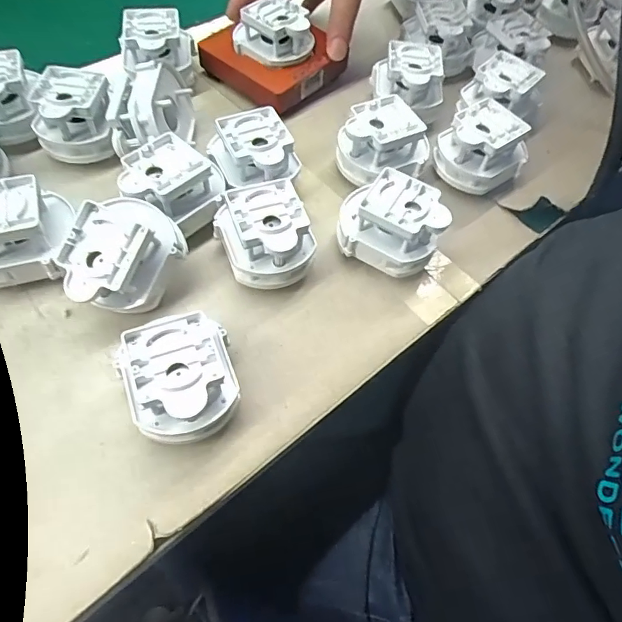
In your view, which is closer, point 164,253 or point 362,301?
point 164,253

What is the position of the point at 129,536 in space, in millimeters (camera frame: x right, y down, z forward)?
(-93, 115, 245)

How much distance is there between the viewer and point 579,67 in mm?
487

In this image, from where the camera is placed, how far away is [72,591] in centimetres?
23.1

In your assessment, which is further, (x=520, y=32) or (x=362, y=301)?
(x=520, y=32)

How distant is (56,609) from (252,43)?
42.1 centimetres

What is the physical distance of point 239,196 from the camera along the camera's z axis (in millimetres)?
307

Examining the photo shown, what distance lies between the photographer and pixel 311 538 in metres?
0.426

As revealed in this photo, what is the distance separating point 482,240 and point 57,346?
307 millimetres

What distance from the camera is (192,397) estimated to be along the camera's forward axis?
0.237 metres

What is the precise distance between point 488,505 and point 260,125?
0.947ft

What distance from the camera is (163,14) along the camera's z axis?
38.6 cm

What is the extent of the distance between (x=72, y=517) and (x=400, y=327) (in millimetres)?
220

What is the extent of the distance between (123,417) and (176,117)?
0.231 meters

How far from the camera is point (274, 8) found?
0.400m

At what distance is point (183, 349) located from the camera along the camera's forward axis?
25.1 centimetres

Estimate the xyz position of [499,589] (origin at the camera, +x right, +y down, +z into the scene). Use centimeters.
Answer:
(10.7, 15.7, 27.2)

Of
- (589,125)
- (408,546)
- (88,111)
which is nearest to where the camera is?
(88,111)

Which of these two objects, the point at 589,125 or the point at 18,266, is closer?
the point at 18,266

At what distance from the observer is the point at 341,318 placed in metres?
0.320

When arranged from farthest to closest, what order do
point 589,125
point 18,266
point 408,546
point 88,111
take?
point 589,125, point 408,546, point 88,111, point 18,266

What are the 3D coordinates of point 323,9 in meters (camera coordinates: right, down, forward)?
(0.013, -0.308, 0.493)

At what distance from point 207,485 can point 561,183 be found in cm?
36.2
